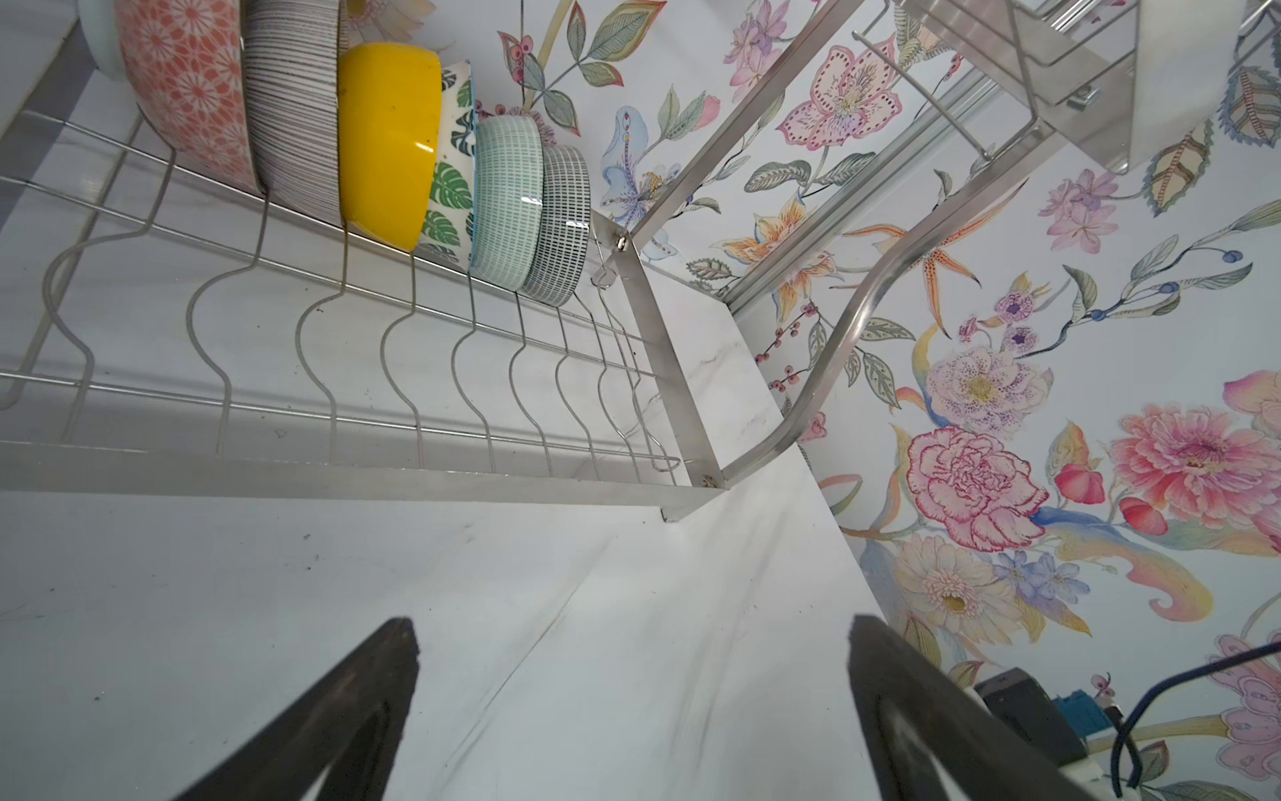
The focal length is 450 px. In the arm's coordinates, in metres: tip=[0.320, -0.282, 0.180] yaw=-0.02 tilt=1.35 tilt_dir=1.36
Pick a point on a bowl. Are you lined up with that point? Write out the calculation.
Bowl: at (389, 76)
Where the gripper would land if lowered straight down: (370, 766)
Error right in the image ≈ -0.133 m, ignoring height (the point only appears right of the landing spot because of the viewpoint)
Error up in the image ≈ 0.241 m
Image right, in the arm's axes = (cos(yaw), sin(yaw)) = (cos(-0.02), sin(-0.02)) = (1.000, -0.020)
Image up, in the arm's axes = (-sin(yaw), cos(yaw)) = (0.020, 1.000)
Move = error right × image right + error up × image up = -0.133 × (1.000, -0.020) + 0.241 × (0.020, 1.000) = (-0.128, 0.244) m
Goal = tip + move = (0.320, -0.282) + (-0.128, 0.244) = (0.192, -0.038) m
Length of the move = √((-0.128)² + 0.244²) = 0.276 m
Lined up (within 0.02 m)? 0.276 ≥ 0.02, so no
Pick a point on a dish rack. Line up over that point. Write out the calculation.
Dish rack: at (211, 302)
Where the gripper would land if lowered straight down: (370, 766)
Error right in the image ≈ -0.151 m
Error up in the image ≈ 0.164 m
Image right, in the arm's axes = (cos(yaw), sin(yaw)) = (cos(-0.02), sin(-0.02)) = (1.000, -0.020)
Image up, in the arm's axes = (-sin(yaw), cos(yaw)) = (0.020, 1.000)
Move = error right × image right + error up × image up = -0.151 × (1.000, -0.020) + 0.164 × (0.020, 1.000) = (-0.148, 0.167) m
Goal = tip + move = (0.320, -0.282) + (-0.148, 0.167) = (0.172, -0.115) m
Length of the move = √((-0.148)² + 0.167²) = 0.223 m
Lined up before the move (within 0.02 m)? 0.223 ≥ 0.02, so no
